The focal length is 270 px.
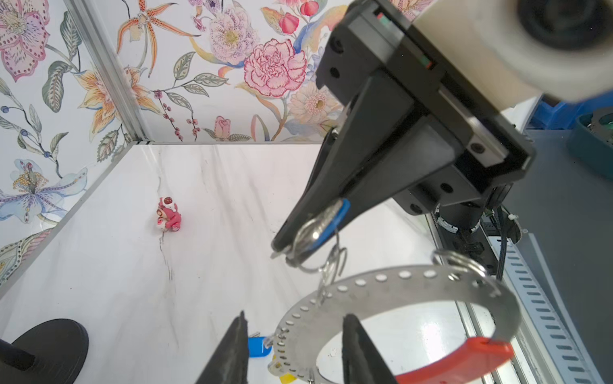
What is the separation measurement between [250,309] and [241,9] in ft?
1.844

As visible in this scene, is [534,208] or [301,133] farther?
[301,133]

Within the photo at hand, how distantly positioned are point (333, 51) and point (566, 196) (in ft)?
2.107

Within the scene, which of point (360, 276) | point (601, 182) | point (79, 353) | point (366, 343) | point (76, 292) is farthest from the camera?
point (601, 182)

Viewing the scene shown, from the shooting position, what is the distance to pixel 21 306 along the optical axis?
415 mm

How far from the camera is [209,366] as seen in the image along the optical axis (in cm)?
7.2

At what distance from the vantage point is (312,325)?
0.123 m

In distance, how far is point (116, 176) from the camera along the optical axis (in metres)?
0.627

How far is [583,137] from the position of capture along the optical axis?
58.8cm

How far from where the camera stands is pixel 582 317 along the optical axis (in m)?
0.392

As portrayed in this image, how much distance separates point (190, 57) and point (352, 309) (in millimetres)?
701

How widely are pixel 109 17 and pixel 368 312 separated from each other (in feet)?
2.604

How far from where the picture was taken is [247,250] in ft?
1.558

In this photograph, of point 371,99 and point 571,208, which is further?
point 571,208

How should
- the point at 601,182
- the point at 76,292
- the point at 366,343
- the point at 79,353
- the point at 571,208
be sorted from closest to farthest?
the point at 366,343 → the point at 79,353 → the point at 76,292 → the point at 571,208 → the point at 601,182

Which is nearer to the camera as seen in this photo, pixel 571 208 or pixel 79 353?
pixel 79 353

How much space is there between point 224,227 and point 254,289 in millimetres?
139

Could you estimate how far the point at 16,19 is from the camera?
463 mm

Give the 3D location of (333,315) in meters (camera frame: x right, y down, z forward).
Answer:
(0.011, 0.048, 0.118)

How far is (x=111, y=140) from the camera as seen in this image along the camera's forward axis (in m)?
0.702

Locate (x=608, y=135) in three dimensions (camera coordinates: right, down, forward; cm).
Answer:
(61.3, -10.8, 57.1)

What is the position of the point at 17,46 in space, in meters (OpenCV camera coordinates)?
(-0.541, -0.255, 0.471)

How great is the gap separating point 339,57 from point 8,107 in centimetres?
66.6
